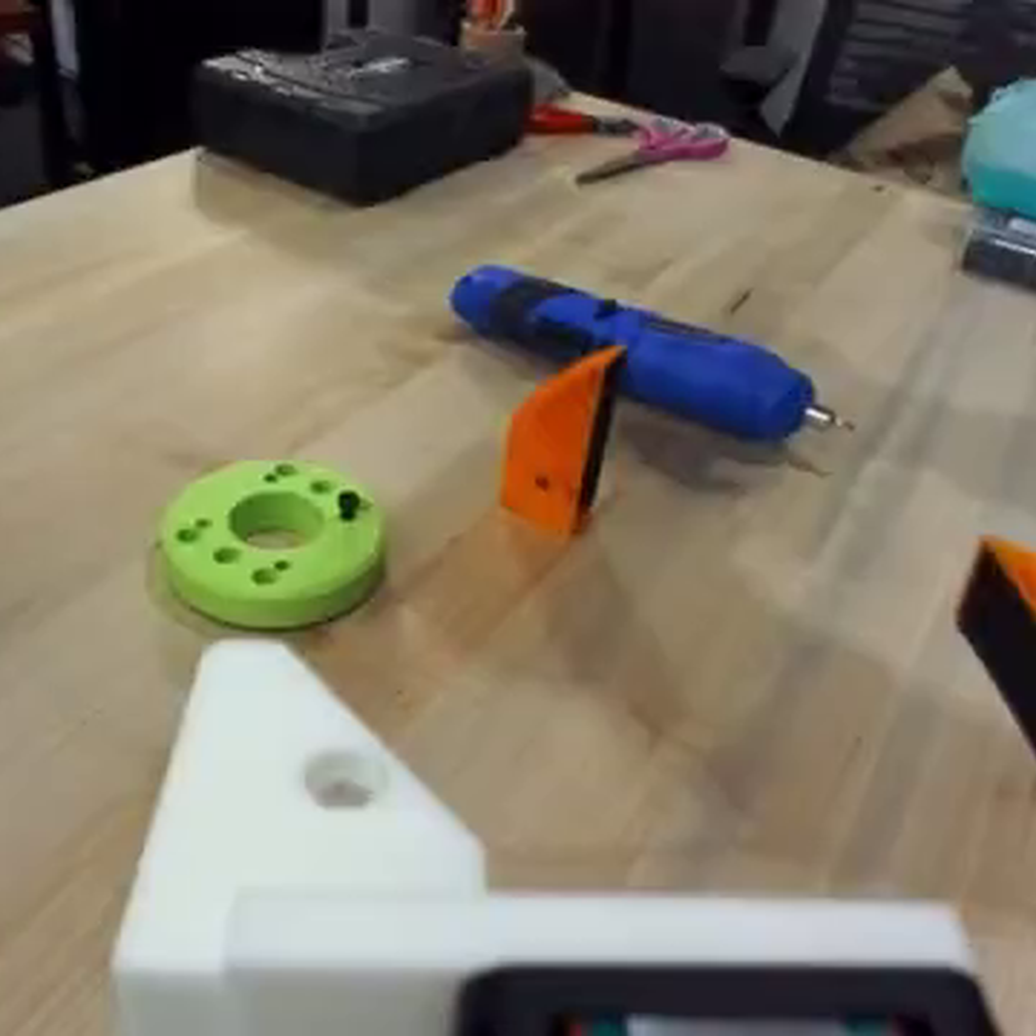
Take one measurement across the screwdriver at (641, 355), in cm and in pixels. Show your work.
True size ≈ 23.0 cm
Edge pixels: (452, 292), (851, 425)
Size in pixels = √((851 - 452)² + (425 - 292)²) = 421 px
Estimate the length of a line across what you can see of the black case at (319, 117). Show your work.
True size ≈ 25.8 cm
Edge pixels: (197, 117), (525, 117)
Size in pixels = 525 - 197 = 328 px
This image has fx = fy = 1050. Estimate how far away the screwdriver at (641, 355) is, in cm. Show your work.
Depth = focal length · true size / size in pixels = 1050 · 23.0 / 421 = 57.4 cm
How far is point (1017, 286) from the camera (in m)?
0.748
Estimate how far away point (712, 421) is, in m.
0.534
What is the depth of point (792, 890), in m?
0.331
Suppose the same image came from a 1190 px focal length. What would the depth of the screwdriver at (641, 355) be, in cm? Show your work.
Depth = focal length · true size / size in pixels = 1190 · 23.0 / 421 = 65.0 cm
